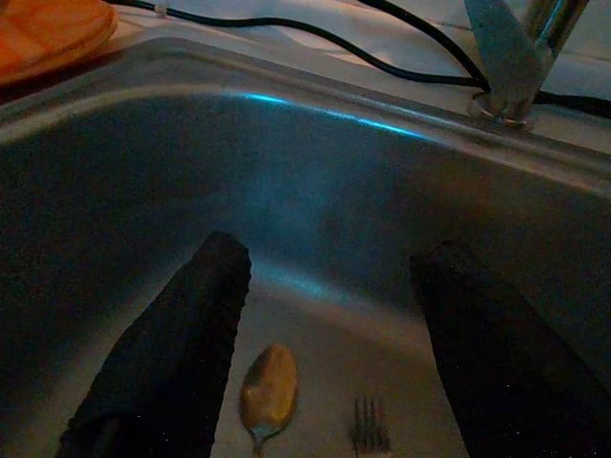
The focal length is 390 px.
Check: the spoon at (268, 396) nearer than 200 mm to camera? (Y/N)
N

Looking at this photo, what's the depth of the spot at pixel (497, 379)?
66 mm

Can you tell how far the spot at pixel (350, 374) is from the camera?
302 mm

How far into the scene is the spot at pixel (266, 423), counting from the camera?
265 mm

